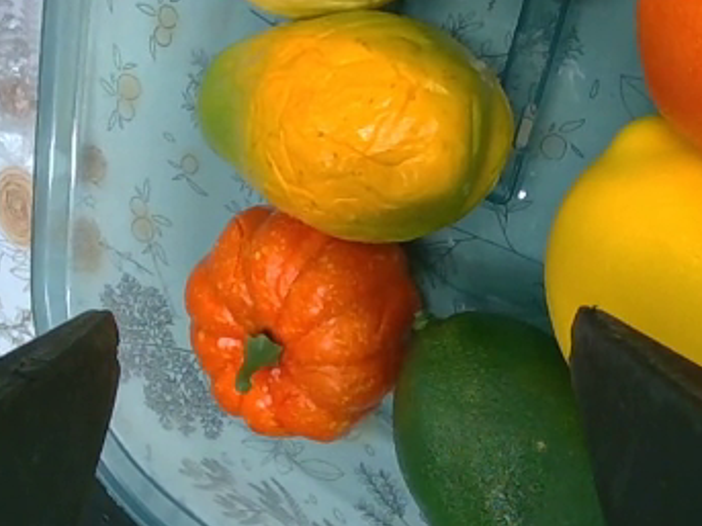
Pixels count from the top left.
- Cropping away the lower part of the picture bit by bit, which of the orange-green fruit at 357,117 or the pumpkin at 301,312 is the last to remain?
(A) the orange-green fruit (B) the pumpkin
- A
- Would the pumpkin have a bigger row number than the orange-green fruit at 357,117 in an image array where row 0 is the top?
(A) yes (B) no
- A
